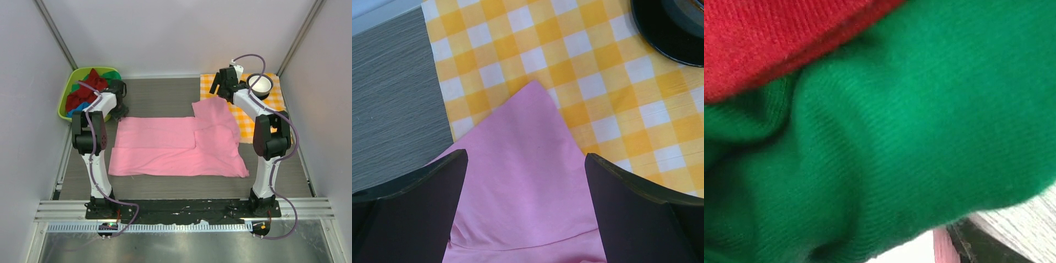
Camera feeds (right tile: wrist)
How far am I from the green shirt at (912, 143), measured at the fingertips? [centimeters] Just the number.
10.1

